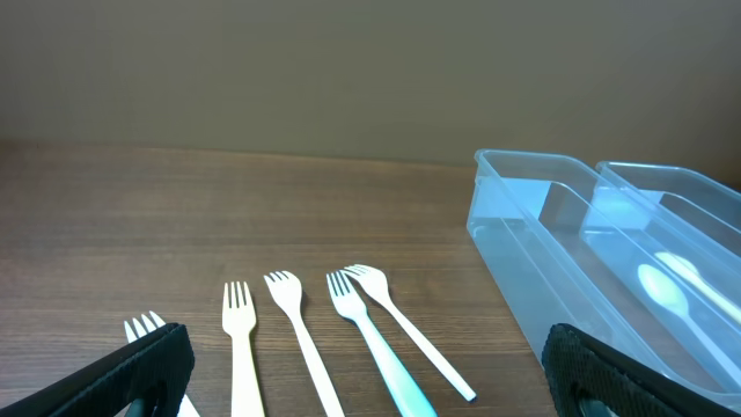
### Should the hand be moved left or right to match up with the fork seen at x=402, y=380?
Right.

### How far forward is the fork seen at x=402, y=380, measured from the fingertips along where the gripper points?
12.0 centimetres.

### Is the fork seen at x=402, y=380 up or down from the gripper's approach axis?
Down.

